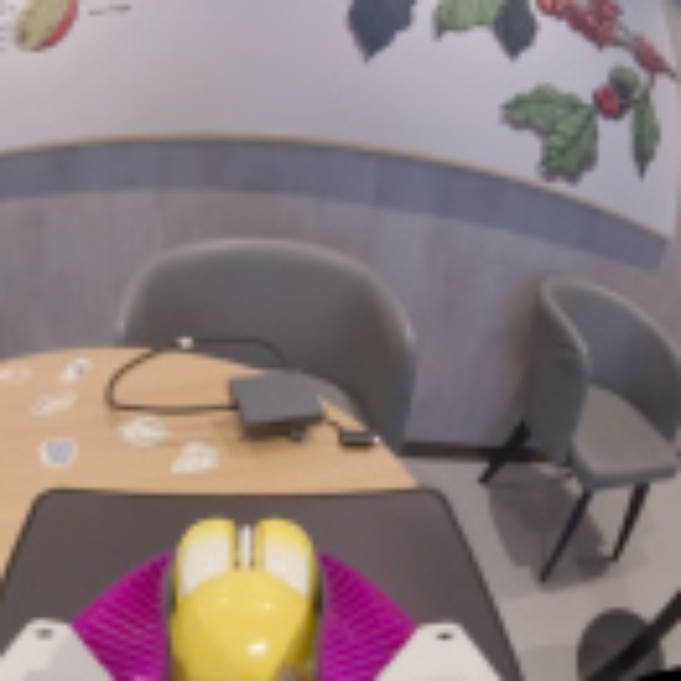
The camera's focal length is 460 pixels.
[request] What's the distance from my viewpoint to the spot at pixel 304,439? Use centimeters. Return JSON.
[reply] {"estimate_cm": 37.7}
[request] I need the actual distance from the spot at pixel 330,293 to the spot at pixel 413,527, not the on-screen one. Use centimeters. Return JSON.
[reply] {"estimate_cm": 87.1}
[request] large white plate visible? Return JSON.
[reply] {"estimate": false}
